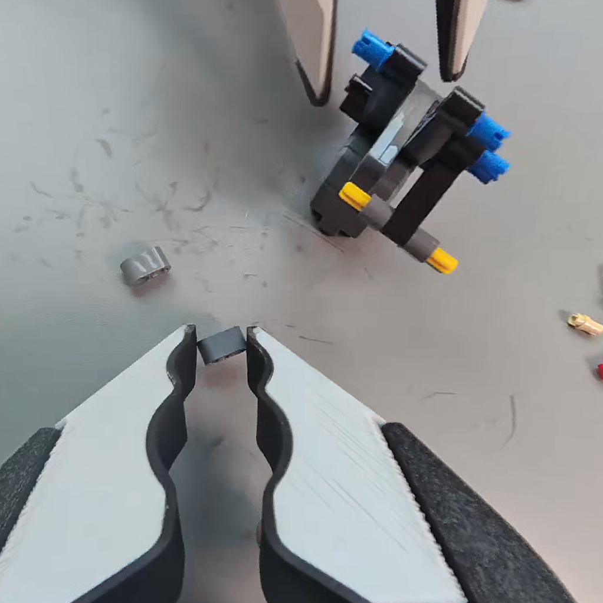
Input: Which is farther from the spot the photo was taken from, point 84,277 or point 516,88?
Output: point 516,88
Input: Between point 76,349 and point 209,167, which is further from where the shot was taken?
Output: point 209,167
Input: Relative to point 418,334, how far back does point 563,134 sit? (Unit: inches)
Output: ~2.5 inches
